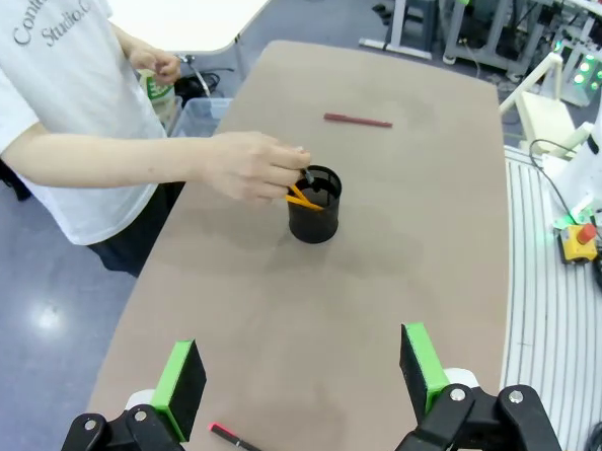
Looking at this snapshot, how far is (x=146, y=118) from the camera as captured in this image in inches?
27.79

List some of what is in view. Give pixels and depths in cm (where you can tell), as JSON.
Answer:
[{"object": "black mesh pen holder", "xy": [314, 205]}, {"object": "reddish-brown pencil", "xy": [357, 121], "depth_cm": 73.2}]

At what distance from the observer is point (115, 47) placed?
0.574 meters

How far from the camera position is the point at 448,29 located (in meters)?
2.231

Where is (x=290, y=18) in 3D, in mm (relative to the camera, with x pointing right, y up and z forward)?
(-83, 1730, 2748)

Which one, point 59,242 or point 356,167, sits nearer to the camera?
point 356,167

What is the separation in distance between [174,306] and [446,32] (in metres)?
2.595

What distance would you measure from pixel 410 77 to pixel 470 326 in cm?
59.3

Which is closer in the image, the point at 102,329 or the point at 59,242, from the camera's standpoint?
the point at 102,329

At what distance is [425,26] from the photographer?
7.391 ft

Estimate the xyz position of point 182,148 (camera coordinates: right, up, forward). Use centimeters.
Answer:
(-14.8, 9.7, 44.0)

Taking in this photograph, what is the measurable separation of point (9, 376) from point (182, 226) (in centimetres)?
163.3

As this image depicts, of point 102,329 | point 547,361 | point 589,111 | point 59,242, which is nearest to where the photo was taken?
point 547,361

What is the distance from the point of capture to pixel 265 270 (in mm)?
575

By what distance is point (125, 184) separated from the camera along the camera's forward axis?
451mm

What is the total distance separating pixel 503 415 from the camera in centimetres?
8.1

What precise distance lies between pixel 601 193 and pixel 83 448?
96.9cm

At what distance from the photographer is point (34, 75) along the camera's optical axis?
413 millimetres
